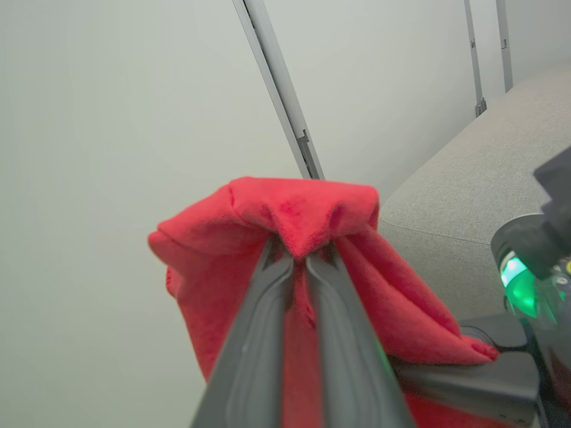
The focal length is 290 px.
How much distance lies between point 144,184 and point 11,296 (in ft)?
0.83

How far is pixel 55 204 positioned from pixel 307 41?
633 millimetres

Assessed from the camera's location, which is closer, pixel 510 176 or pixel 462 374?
pixel 462 374

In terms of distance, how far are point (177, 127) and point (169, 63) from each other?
11.4 centimetres

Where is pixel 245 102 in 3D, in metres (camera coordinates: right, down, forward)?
(-0.087, -0.245, 0.636)

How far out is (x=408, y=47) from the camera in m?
0.96

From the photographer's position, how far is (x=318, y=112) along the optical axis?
0.76 meters

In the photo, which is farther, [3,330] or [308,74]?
[308,74]

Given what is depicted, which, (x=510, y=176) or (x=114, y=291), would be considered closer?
(x=510, y=176)

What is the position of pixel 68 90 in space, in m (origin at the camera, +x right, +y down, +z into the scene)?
(-0.335, -0.191, 0.457)

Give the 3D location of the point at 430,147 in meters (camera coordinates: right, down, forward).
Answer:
(0.589, -0.270, 1.132)

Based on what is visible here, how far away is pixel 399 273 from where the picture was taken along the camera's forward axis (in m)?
0.10

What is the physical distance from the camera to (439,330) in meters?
0.11

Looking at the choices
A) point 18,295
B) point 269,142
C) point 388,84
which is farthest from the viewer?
point 388,84

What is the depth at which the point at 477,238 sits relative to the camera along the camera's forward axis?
407 mm

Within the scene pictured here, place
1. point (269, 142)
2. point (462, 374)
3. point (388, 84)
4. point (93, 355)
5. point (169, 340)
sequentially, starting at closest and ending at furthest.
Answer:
point (462, 374)
point (93, 355)
point (169, 340)
point (269, 142)
point (388, 84)

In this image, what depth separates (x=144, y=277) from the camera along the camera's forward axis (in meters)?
0.56

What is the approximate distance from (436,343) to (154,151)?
21.70 inches

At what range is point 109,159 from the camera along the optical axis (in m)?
0.50

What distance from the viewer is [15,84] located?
419 millimetres

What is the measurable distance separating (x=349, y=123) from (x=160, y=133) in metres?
0.52

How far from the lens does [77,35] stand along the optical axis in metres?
0.45

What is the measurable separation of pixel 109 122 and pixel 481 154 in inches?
27.28
